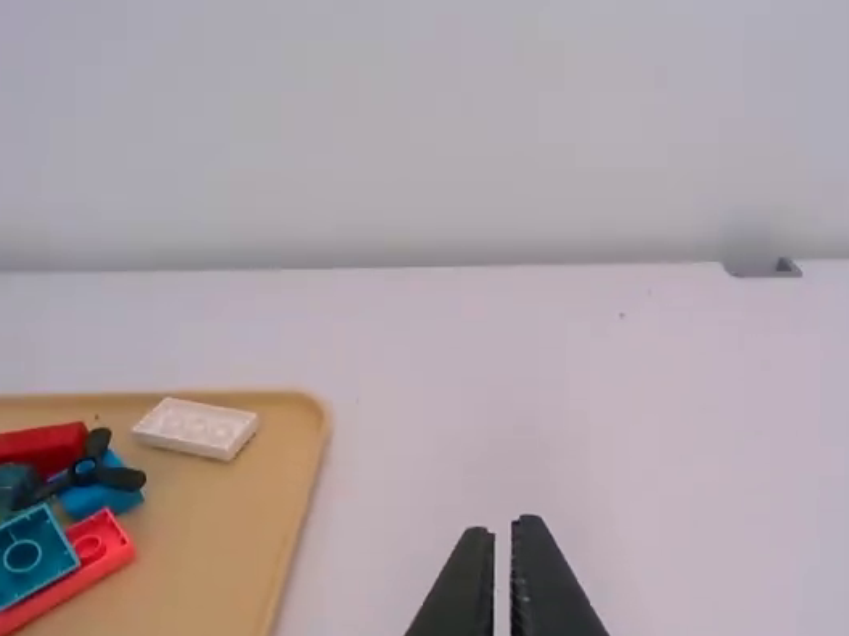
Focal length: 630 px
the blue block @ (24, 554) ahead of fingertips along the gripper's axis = 13 cm
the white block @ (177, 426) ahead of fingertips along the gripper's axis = 24 cm
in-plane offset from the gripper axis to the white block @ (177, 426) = left: 19 cm, down: 14 cm
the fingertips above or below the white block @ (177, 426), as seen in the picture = below
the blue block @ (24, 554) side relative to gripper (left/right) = left
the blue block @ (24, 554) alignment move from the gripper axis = left: 21 cm, down: 14 cm
